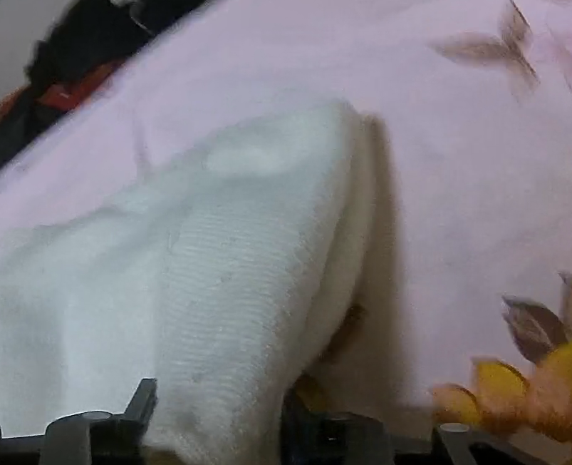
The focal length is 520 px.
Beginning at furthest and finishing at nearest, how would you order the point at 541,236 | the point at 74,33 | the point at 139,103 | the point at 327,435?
the point at 74,33, the point at 139,103, the point at 541,236, the point at 327,435

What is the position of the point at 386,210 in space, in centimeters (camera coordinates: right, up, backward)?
(3.8, 0.9, -19.7)

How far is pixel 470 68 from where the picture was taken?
0.22 m

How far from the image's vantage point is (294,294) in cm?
12.4

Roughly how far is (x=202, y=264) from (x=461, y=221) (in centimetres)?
9.3

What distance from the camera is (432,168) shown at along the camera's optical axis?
0.648ft

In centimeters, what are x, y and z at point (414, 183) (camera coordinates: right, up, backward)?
(4.9, 1.9, -19.8)

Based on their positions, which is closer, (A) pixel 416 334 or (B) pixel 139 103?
(A) pixel 416 334

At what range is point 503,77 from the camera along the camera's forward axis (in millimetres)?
203

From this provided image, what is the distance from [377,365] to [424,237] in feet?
0.16

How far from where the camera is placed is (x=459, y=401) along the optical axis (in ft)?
0.46

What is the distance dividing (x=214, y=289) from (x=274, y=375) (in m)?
0.03

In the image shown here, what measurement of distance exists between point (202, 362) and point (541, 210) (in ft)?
0.40

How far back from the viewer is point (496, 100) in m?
0.20

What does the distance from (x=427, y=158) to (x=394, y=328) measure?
0.234 feet

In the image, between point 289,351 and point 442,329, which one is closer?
point 289,351

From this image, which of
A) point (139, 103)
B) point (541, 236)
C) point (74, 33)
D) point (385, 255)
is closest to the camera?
point (541, 236)

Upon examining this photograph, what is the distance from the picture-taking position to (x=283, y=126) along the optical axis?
0.19 m

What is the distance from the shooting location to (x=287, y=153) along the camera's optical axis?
176 mm

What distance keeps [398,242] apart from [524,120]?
0.228ft

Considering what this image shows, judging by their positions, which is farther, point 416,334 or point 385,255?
point 385,255

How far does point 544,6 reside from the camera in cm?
21.0

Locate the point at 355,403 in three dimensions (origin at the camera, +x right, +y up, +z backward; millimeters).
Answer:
(22, -52, -158)
